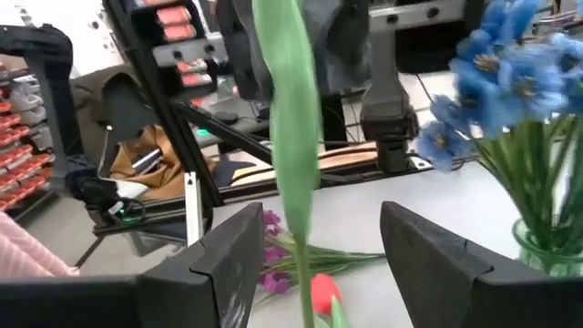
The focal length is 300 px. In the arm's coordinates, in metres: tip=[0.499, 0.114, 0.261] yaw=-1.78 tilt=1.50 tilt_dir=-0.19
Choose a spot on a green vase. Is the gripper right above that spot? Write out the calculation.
Green vase: at (561, 265)
Going straight down, the gripper lands at: (324, 216)
Offset right in the picture ≈ 0.157 m
Offset up in the picture ≈ 0.075 m (as if seen from straight overhead; perspective puts the point's pixel below the landing spot)
Picture right, in the arm's axes = (cos(yaw), sin(yaw)) = (cos(-1.78), sin(-1.78)) = (-0.208, -0.978)
Picture up, in the arm's axes = (-sin(yaw), cos(yaw)) = (0.978, -0.208)
Move = offset right × picture right + offset up × picture up = 0.157 × (-0.208, -0.978) + 0.075 × (0.978, -0.208) = (0.041, -0.169) m
Goal = tip + move = (0.499, 0.114) + (0.041, -0.169) = (0.540, -0.055) m
Distance to move = √(0.041² + (-0.169)²) = 0.174 m
Lined up (within 0.02 m)? 0.174 ≥ 0.02, so no
